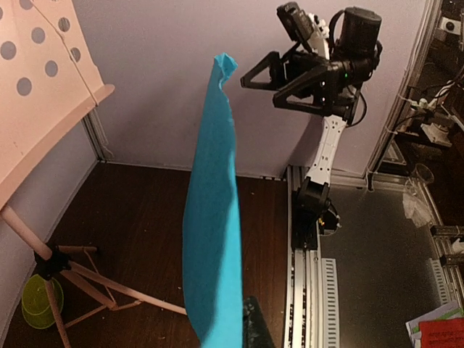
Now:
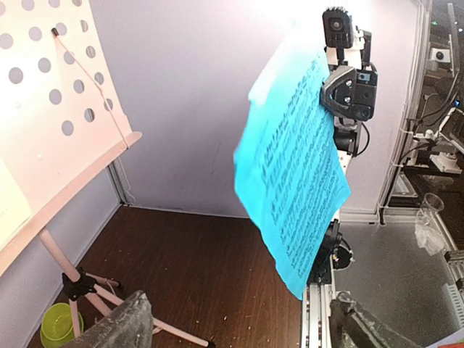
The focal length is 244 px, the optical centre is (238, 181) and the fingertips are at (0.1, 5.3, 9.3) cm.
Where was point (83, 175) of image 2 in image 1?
[45, 141]
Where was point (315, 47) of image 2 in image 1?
out of view
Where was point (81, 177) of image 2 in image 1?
[42, 145]
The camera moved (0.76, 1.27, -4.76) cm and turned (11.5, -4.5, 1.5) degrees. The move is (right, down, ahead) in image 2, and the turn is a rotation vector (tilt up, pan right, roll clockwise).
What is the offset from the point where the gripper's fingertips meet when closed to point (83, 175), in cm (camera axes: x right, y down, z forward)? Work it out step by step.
In image 1: (45, 141)
Lens distortion: too large to triangulate
Depth by eye ≈ 26.7 cm
Right of the camera ≈ -19.6 cm
Down from the camera ≈ -0.8 cm
Offset = (right, down, depth) − fingertips = (-19.6, -0.8, 26.7) − (0.1, 5.3, 9.3) = (-19.7, -6.1, 17.4) cm
Between the fingers? no
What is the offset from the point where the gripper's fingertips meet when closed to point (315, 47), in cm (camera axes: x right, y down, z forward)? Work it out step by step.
In image 1: out of view, so can't triangulate
Depth by eye ≈ 18.7 cm
Right of the camera ≈ 6.9 cm
Down from the camera ≈ -11.9 cm
Offset = (right, down, depth) − fingertips = (6.9, -11.9, 18.7) − (0.1, 5.3, 9.3) = (6.8, -17.2, 9.4) cm
Between the fingers? no
